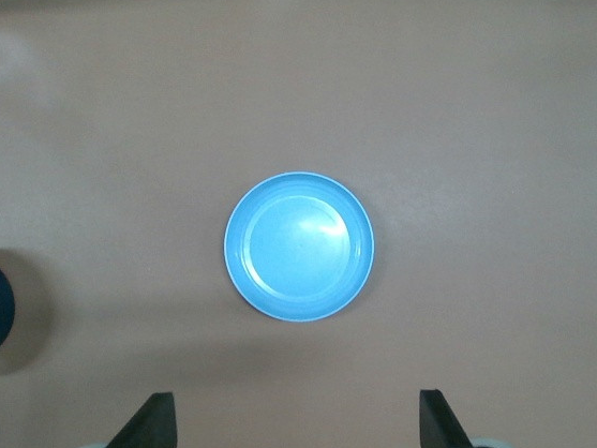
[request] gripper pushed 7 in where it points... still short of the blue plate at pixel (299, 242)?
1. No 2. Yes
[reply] 2. Yes
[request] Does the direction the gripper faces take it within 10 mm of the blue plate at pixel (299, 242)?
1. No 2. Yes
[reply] 1. No
